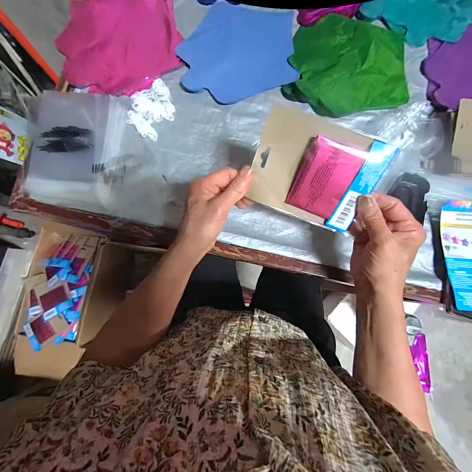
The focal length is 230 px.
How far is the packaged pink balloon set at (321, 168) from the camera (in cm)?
28.4
